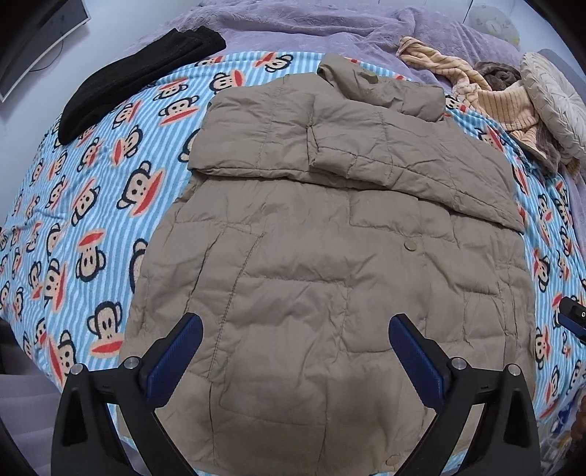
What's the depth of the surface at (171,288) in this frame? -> 19.2 centimeters.
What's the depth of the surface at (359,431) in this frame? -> 14.6 centimeters.
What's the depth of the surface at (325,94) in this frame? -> 27.9 centimeters.
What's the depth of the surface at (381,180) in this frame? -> 23.6 centimeters.
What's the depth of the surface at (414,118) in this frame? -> 27.0 centimeters.
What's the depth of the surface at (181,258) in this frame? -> 19.8 centimeters.
